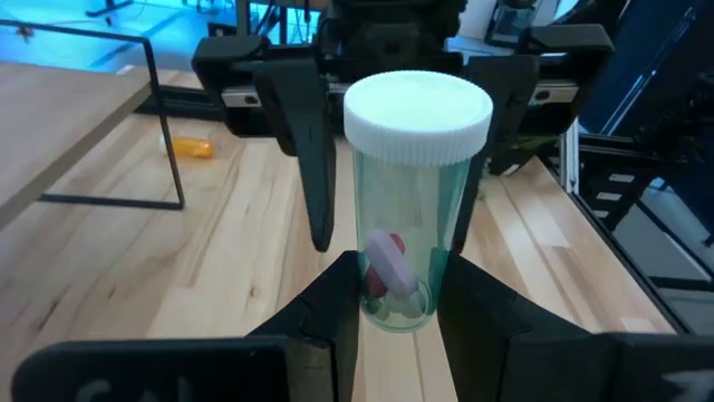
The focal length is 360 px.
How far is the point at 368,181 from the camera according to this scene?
0.07 m

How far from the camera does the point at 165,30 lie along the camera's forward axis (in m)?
3.17

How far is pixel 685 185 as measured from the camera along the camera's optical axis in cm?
222.2

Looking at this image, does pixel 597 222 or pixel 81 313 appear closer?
pixel 81 313

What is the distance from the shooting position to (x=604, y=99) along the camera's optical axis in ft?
8.86

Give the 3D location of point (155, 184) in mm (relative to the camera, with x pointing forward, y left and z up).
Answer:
(430, 245, 24)

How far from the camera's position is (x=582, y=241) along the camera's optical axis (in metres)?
0.46

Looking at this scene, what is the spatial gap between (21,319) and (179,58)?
2.94m

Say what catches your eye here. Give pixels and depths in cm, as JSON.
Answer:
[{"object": "teal-green medicine bottle", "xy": [407, 212], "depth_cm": 6.8}]

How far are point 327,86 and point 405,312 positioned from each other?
0.12 metres

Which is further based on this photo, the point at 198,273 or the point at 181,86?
the point at 181,86

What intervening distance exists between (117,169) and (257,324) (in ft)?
0.95

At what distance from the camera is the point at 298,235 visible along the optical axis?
39.8 centimetres

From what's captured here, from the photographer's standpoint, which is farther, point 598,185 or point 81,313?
point 598,185

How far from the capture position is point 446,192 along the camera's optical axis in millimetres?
66

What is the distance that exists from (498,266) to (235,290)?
0.28m

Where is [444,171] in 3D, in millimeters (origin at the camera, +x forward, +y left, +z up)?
(62, -14, 6)

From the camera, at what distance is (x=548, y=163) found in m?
0.61
